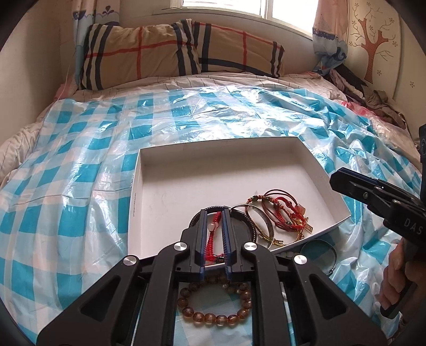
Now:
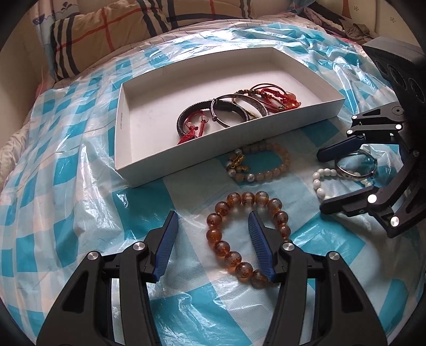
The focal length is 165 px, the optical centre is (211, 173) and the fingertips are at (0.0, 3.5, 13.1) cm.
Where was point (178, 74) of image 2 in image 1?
[198, 153]
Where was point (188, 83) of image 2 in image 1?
[206, 169]
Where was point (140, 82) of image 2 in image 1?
[158, 152]
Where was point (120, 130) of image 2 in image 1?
[132, 217]
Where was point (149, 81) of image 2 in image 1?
[167, 154]
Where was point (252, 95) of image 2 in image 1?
[265, 202]
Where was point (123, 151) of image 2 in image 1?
[135, 245]
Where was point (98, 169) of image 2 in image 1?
[107, 244]
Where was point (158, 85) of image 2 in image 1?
[176, 161]
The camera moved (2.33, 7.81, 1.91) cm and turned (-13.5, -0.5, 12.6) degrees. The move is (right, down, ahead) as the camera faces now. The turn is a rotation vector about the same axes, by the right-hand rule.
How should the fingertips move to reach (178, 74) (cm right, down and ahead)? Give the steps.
Match in image 1: (198, 153)
Lens distortion: too large to triangulate
Estimated depth ≈ 23.4 cm
Right of the camera ≈ -5.5 cm
Down from the camera ≈ -16.5 cm
From the fingertips = (right, down, depth) − fingertips = (-5.5, -16.5, 23.4) − (0.0, 3.5, 13.1) = (-5.5, -20.0, 10.3) cm
Between the fingers? no
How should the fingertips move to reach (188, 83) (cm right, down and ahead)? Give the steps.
Match in image 1: (206, 169)
Lens distortion: too large to triangulate
Estimated depth ≈ 23.3 cm
Right of the camera ≈ -3.7 cm
Down from the camera ≈ -14.2 cm
From the fingertips = (right, down, depth) − fingertips = (-3.7, -14.2, 23.3) − (0.0, 3.5, 13.1) = (-3.7, -17.7, 10.2) cm
Between the fingers? no
